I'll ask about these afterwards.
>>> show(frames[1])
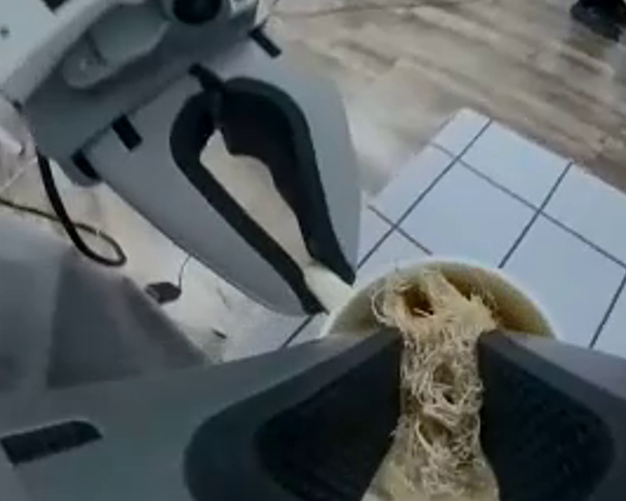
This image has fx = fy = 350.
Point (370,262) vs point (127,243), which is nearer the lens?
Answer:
point (370,262)
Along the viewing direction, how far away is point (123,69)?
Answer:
around 12.1 centimetres
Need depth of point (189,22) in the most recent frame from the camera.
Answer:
around 11.8 centimetres
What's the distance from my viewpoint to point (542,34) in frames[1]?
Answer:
around 115.7 centimetres
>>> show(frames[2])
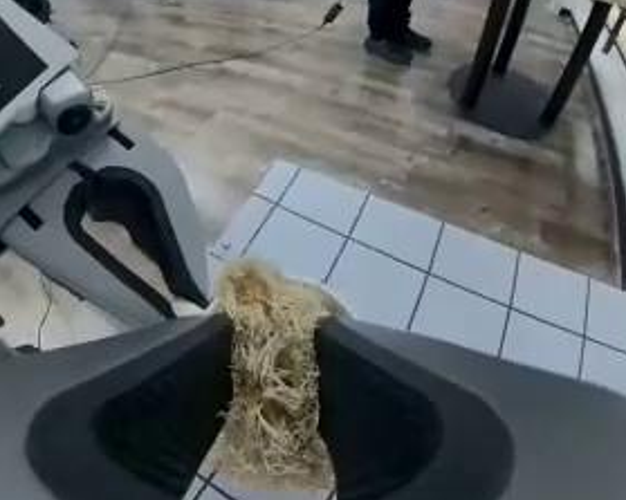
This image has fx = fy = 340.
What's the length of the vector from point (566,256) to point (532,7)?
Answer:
around 221.5 centimetres
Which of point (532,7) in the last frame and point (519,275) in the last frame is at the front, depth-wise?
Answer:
point (519,275) in the last frame
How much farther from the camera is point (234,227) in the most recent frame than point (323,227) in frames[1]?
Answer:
14.6 centimetres
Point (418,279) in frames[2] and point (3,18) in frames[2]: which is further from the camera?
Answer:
point (418,279) in frames[2]
